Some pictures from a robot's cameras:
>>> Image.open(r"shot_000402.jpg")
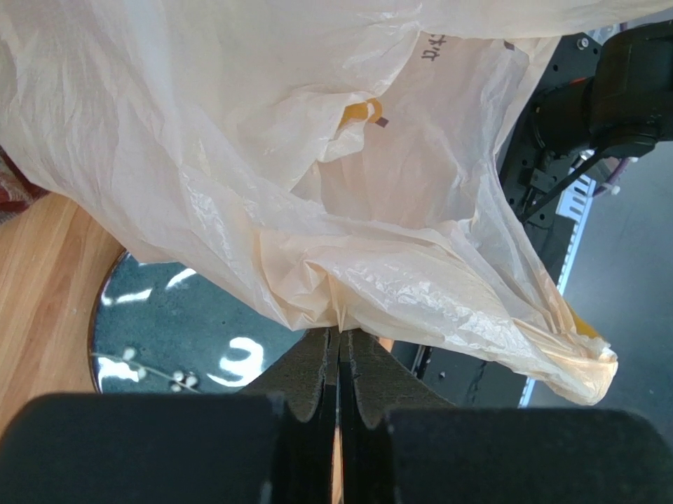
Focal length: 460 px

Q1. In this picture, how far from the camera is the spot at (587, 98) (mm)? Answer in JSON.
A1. {"answer_mm": 375}

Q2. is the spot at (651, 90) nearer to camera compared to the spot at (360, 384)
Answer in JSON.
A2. {"answer": false}

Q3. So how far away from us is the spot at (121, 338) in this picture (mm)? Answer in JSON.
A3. {"answer_mm": 313}

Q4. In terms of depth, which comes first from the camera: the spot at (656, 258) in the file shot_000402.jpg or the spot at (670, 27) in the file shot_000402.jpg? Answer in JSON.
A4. {"answer": "spot at (670, 27) in the file shot_000402.jpg"}

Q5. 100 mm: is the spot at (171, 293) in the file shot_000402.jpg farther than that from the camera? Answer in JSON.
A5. {"answer": true}

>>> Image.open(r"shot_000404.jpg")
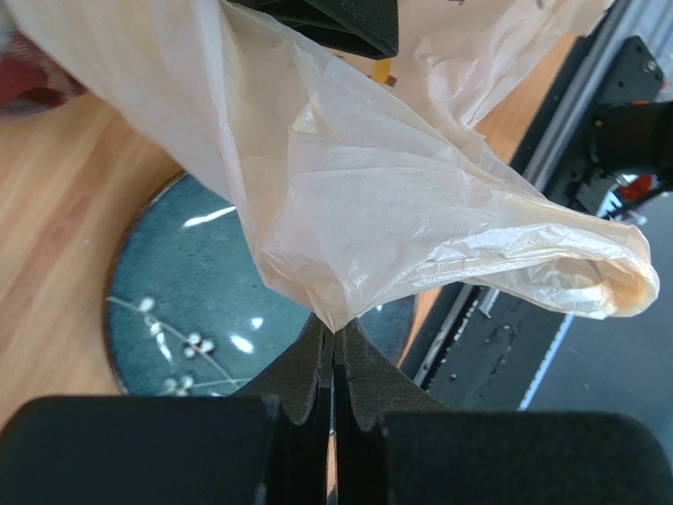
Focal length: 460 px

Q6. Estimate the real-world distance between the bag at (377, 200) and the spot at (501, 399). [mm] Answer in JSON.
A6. {"answer_mm": 373}

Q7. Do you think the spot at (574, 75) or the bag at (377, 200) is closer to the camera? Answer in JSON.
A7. {"answer": "bag at (377, 200)"}

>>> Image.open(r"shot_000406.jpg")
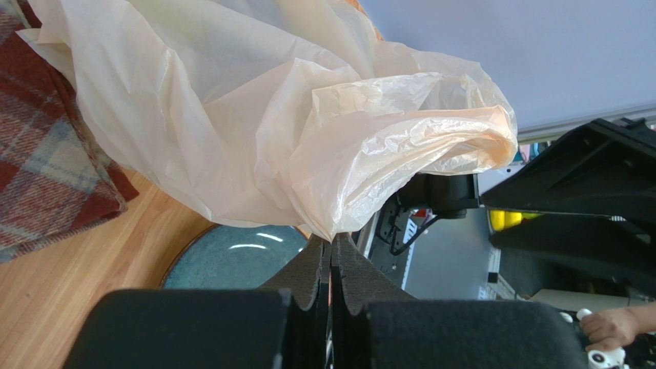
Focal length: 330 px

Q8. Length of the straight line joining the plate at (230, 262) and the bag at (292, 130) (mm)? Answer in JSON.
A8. {"answer_mm": 259}

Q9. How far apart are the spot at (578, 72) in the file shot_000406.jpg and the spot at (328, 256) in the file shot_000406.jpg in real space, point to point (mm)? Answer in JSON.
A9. {"answer_mm": 762}

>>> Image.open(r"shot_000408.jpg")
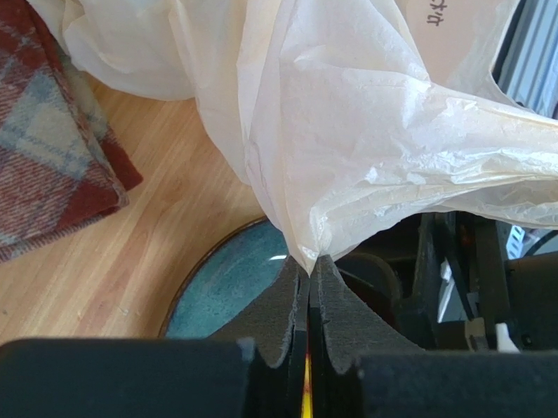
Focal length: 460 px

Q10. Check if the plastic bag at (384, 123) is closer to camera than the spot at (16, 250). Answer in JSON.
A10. {"answer": true}

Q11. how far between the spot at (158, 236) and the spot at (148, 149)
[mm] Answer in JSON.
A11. {"answer_mm": 57}

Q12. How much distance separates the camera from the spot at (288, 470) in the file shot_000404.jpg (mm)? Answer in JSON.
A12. {"answer_mm": 45}

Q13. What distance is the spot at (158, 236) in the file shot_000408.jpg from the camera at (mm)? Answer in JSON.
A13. {"answer_mm": 305}

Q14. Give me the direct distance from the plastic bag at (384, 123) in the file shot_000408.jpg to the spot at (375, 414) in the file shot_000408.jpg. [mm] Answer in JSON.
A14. {"answer_mm": 103}

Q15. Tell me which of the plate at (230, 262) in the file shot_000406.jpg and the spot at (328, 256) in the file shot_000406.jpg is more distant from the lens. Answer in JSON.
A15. {"answer": "plate at (230, 262) in the file shot_000406.jpg"}

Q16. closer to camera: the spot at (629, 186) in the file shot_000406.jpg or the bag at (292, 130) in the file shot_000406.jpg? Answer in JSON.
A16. {"answer": "bag at (292, 130) in the file shot_000406.jpg"}

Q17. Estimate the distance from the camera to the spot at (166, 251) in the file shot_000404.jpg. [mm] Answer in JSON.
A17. {"answer_mm": 266}

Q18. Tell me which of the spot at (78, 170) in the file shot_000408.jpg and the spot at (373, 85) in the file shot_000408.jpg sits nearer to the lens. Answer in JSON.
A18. {"answer": "spot at (373, 85) in the file shot_000408.jpg"}

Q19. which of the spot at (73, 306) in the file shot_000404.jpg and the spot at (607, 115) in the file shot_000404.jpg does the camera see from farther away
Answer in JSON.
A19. {"answer": "spot at (607, 115) in the file shot_000404.jpg"}

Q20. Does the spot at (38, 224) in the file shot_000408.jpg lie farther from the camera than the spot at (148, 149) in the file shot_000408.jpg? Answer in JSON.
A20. {"answer": false}

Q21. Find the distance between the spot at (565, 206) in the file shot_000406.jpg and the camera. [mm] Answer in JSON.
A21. {"answer_mm": 191}

